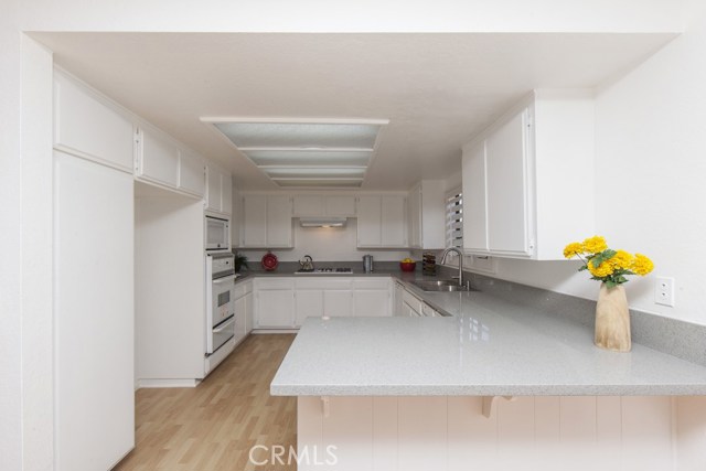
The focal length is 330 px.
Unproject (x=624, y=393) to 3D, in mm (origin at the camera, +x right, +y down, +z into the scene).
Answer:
(835, 484, 1025)

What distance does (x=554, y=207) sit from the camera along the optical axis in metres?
1.66

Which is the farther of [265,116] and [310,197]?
[310,197]

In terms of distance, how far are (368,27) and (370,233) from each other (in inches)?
156

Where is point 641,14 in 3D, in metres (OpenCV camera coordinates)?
(1.09, -0.84, 1.26)

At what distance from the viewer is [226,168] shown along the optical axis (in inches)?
136

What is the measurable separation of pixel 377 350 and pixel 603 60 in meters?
1.56

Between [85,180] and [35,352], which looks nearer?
[35,352]

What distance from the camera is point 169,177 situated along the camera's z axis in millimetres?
2459

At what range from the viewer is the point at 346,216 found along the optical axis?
202 inches

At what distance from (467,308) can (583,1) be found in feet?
5.47

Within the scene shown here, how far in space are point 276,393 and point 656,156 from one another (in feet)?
5.62

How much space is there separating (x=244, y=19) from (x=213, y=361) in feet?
9.88

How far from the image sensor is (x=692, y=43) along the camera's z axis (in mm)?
1226

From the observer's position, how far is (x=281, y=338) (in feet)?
15.1

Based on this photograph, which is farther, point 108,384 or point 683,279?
point 108,384

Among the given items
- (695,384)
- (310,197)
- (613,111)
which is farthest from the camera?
(310,197)

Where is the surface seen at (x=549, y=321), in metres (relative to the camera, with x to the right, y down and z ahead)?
(1.08, 0.47, 1.84)

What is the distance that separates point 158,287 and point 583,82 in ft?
11.2

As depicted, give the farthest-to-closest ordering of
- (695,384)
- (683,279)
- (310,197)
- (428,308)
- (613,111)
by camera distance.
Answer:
(310,197)
(428,308)
(613,111)
(683,279)
(695,384)

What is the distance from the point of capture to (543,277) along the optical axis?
2113 millimetres

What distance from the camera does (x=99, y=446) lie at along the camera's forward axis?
175 cm

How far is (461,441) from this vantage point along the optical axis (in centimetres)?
134
